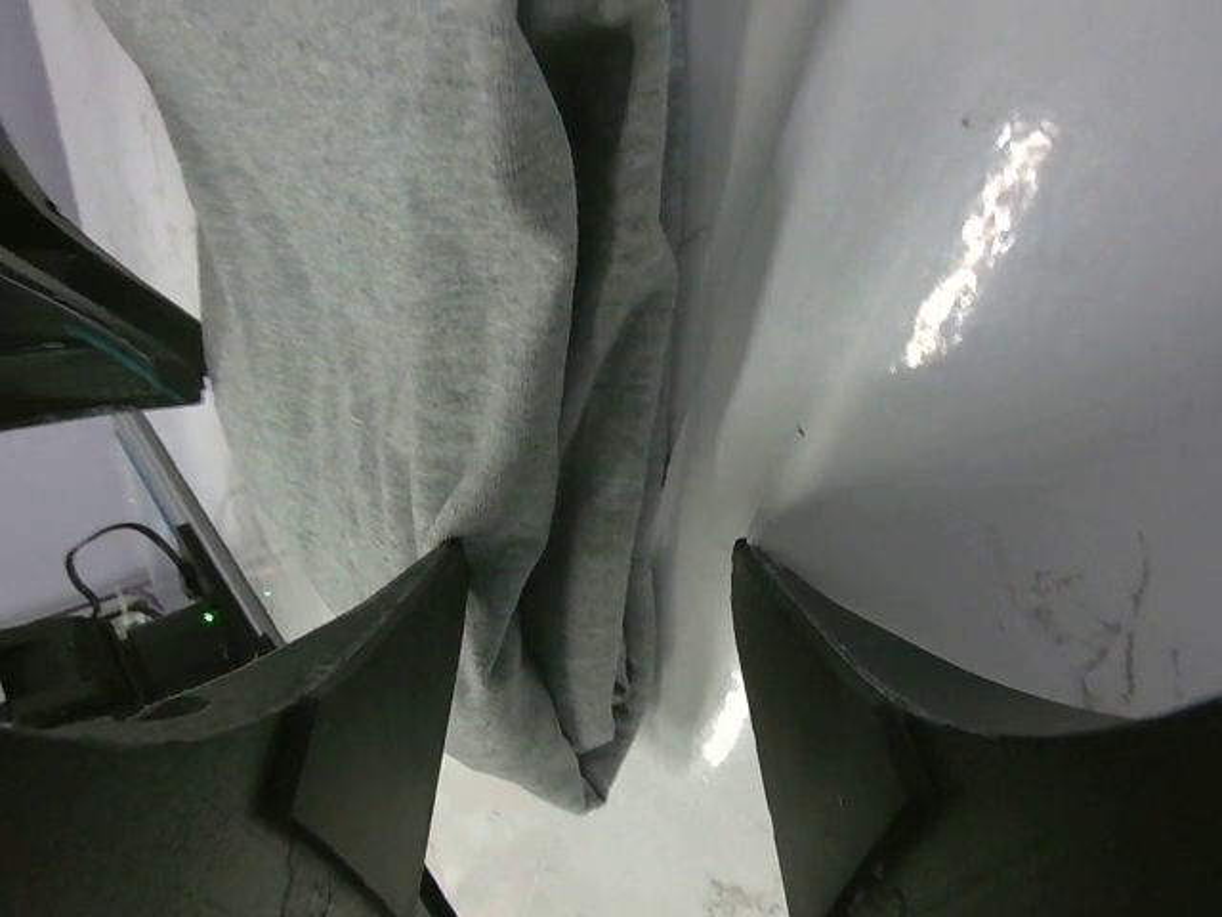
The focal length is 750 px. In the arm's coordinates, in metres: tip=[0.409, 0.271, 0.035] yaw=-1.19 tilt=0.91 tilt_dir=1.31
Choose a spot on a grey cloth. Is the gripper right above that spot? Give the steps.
Grey cloth: at (426, 180)
Where the gripper would land: (602, 562)
Error right in the picture ≈ -0.026 m
Error up in the picture ≈ 0.072 m
Picture right, in the arm's axes = (cos(yaw), sin(yaw)) = (cos(-1.19), sin(-1.19)) = (0.372, -0.928)
Picture up, in the arm's axes = (-sin(yaw), cos(yaw)) = (0.928, 0.372)
Move = error right × picture right + error up × picture up = -0.026 × (0.372, -0.928) + 0.072 × (0.928, 0.372) = (0.057, 0.051) m
Target = tip + move = (0.409, 0.271) + (0.057, 0.051) = (0.466, 0.322) m
Length of the move = √(0.057² + 0.051²) = 0.076 m
Lined up (within 0.02 m)? 0.076 ≥ 0.02, so no
